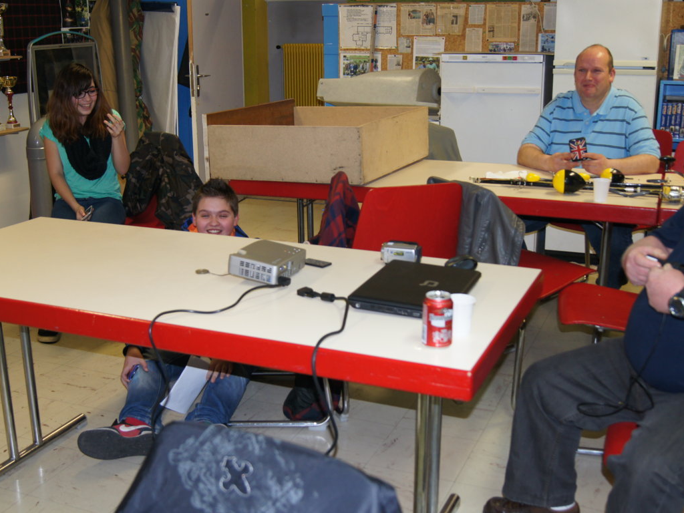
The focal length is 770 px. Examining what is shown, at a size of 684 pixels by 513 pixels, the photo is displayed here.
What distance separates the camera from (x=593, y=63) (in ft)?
11.1

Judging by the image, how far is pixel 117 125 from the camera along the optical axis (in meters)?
3.62

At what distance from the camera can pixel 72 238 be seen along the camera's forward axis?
2500mm

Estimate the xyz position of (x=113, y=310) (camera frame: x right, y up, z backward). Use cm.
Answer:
(-54, -13, -180)

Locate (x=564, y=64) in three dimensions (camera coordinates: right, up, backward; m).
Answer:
(1.39, 1.20, -4.81)

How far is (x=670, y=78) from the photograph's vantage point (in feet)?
16.7

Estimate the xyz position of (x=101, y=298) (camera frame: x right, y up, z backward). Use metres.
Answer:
(-0.59, -0.10, -1.88)

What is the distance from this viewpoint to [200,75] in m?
6.37

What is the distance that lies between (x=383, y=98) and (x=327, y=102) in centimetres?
37

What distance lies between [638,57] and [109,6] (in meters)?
4.10

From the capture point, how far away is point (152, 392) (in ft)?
8.17

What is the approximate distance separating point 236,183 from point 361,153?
2.04 ft

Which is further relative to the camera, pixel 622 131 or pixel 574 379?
pixel 622 131

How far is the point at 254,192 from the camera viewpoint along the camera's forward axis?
3.40 metres

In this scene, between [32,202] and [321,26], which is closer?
[32,202]

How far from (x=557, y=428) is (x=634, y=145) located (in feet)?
6.02

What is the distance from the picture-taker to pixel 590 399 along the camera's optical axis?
1.93m

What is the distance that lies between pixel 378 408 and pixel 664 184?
1385 mm

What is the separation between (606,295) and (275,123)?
220 centimetres

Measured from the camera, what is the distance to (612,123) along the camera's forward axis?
3.44 m

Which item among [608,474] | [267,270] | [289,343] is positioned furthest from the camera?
[608,474]

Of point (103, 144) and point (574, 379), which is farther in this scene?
point (103, 144)

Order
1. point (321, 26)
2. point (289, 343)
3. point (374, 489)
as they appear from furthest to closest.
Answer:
point (321, 26)
point (289, 343)
point (374, 489)
